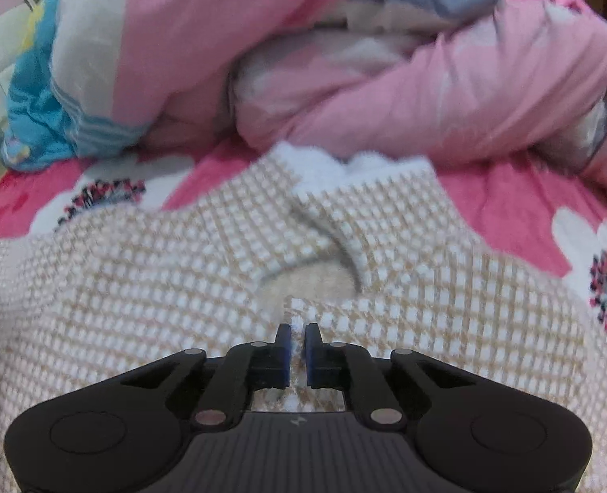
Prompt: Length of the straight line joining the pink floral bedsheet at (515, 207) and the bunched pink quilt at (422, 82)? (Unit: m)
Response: around 0.151 metres

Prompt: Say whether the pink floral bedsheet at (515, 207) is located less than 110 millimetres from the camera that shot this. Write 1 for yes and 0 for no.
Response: 0

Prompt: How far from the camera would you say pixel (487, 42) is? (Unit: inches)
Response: around 7.9 inches

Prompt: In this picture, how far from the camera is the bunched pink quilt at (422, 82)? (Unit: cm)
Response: around 22.4 centimetres

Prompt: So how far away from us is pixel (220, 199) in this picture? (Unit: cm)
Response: around 24.2 centimetres

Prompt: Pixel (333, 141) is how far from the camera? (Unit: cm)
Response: around 25.9 centimetres

